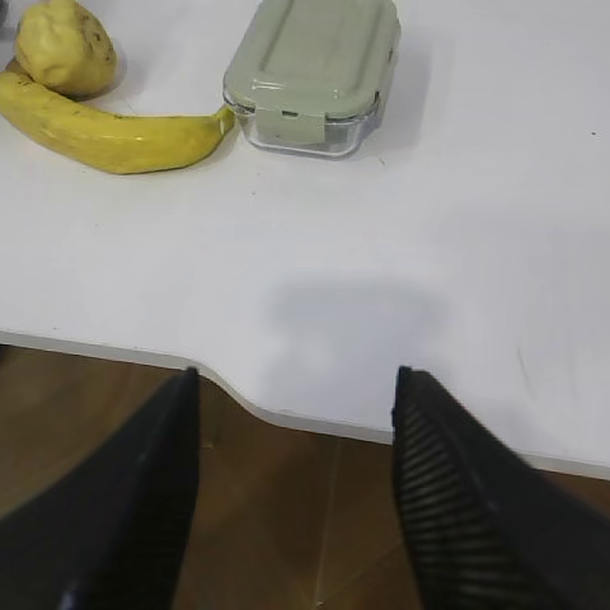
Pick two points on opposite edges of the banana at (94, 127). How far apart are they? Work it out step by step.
Real size ≈ 16.0 cm
Endpoints: (0, 112), (214, 147)
Apparent size = √((214 − 0)² + (147 − 112)²) = 217 px
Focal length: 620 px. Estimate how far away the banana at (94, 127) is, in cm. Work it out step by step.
Distance = focal length × real size / apparent size = 620 × 16.0 / 217 = 45.7 cm
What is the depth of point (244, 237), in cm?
40.9
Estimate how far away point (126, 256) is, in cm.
40.3
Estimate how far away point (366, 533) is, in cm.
104.2
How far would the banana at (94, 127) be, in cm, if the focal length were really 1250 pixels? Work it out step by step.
Distance = focal length × real size / apparent size = 1250 × 16.0 / 217 = 92.2 cm
